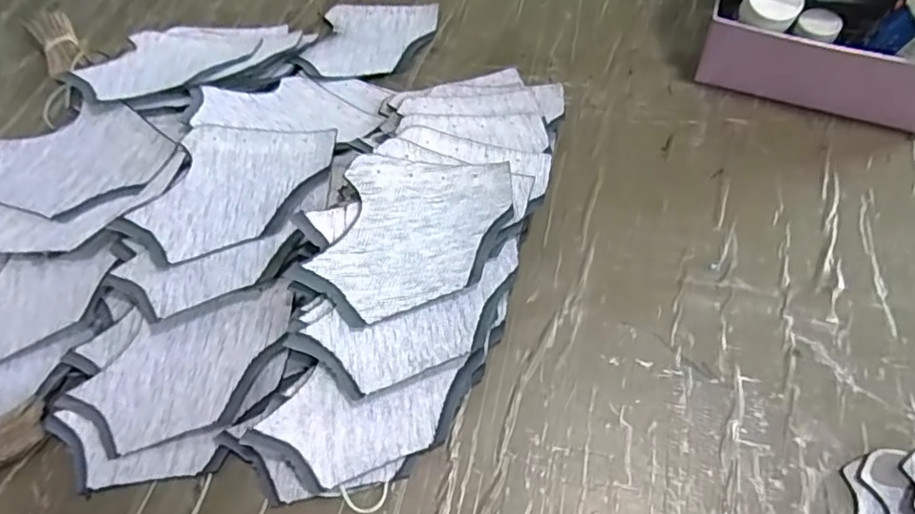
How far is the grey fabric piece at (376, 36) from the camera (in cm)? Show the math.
Endpoints: (297, 62), (438, 4)
Actual span ≈ 13.4 cm
Span in pixels = √((438 − 297)² + (62 − 4)²) = 152 px
Focal length ≈ 580 px
Depth = focal length × actual span ÷ span in pixels = 580 × 13.4 ÷ 152 = 51.1 cm
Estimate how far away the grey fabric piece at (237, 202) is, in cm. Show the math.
Endpoints: (115, 223), (334, 131)
Actual span ≈ 15.8 cm
Span in pixels = √((334 − 115)² + (223 − 131)²) = 238 px
Depth = focal length × actual span ÷ span in pixels = 580 × 15.8 ÷ 238 = 38.5 cm
